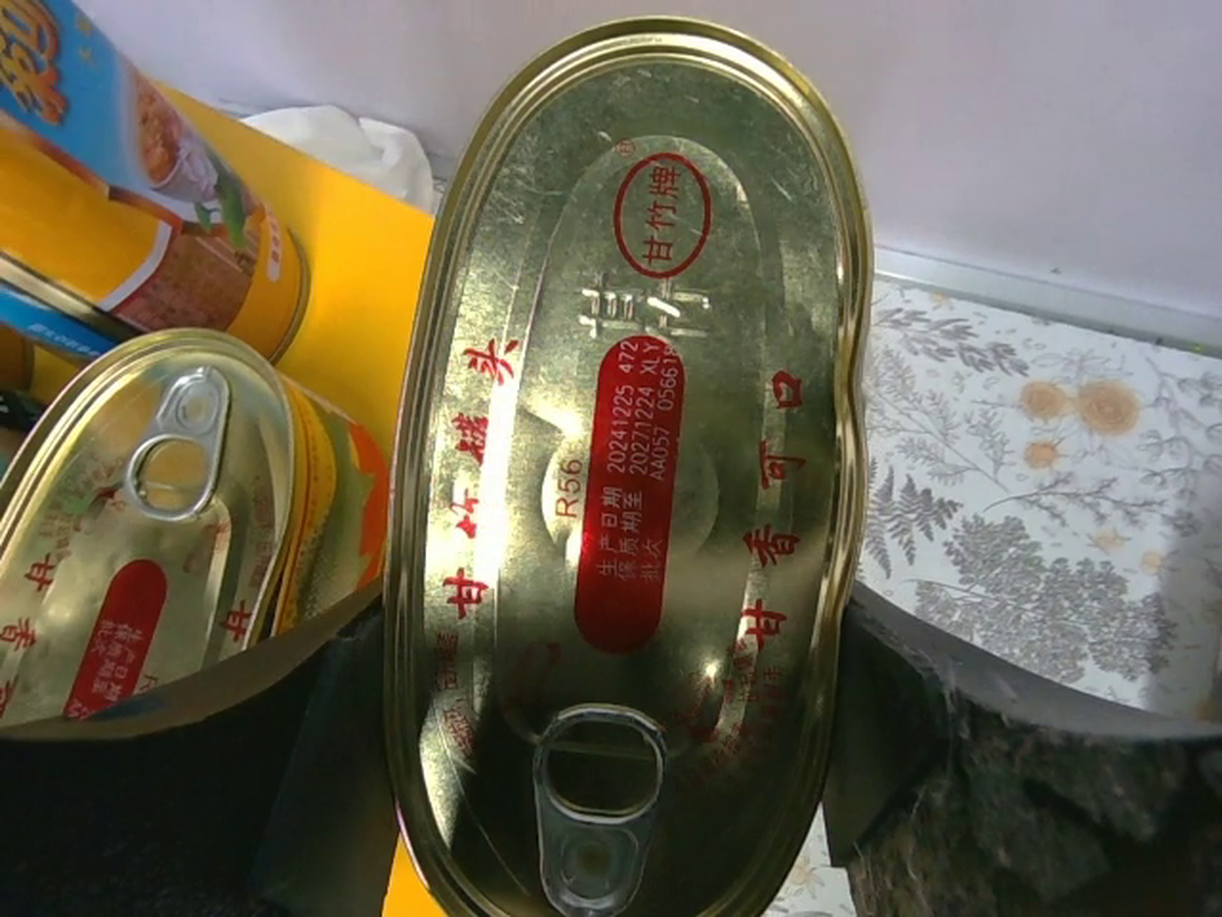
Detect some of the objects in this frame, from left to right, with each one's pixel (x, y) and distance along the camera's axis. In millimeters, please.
- yellow box: [365, 249], 210 mm
- white plastic bag: [388, 157], 602 mm

